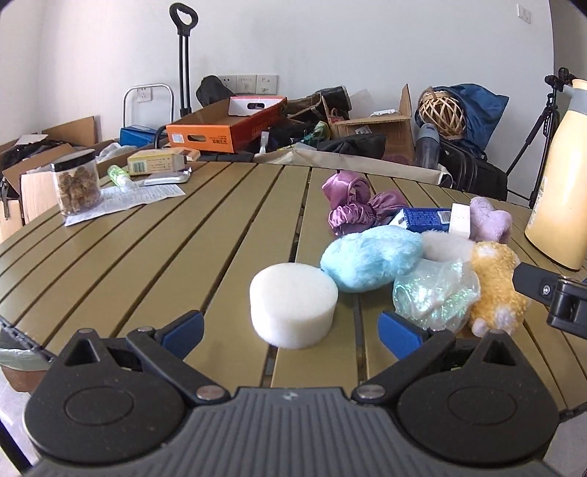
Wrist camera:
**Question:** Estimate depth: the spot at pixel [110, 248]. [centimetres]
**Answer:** 26.8 cm

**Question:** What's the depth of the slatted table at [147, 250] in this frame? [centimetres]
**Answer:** 27.2 cm

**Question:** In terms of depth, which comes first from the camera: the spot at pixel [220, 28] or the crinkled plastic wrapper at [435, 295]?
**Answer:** the crinkled plastic wrapper at [435, 295]

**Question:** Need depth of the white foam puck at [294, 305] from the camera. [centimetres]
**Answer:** 17.1 cm

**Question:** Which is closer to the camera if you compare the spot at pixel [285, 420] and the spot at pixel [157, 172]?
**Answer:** the spot at pixel [285, 420]

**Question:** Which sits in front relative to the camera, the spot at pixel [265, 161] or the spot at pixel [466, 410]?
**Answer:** the spot at pixel [466, 410]

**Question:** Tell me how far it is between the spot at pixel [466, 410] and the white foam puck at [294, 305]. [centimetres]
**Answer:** 13.2 cm

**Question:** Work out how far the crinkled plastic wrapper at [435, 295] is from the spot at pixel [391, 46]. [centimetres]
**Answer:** 111.5 cm

